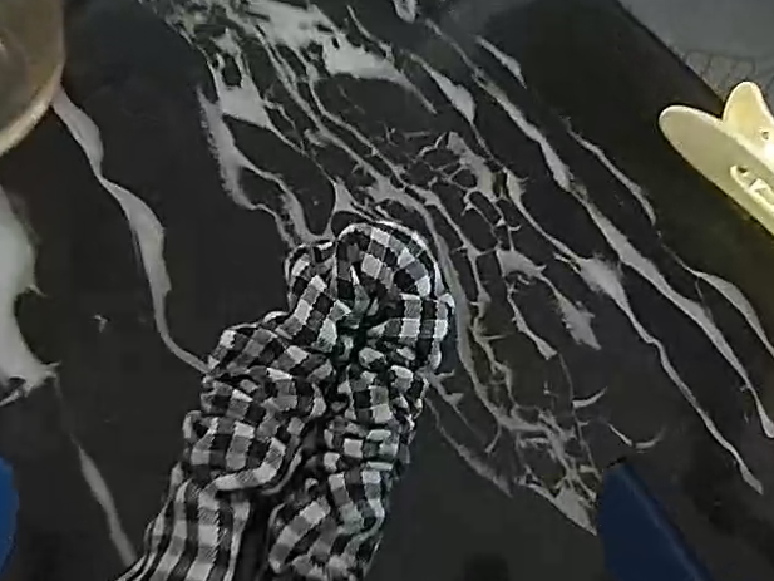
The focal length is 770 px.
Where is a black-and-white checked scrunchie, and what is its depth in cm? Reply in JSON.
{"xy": [311, 399], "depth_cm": 12.5}
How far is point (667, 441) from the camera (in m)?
0.150
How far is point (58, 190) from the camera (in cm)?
16.9
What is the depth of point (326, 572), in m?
0.110
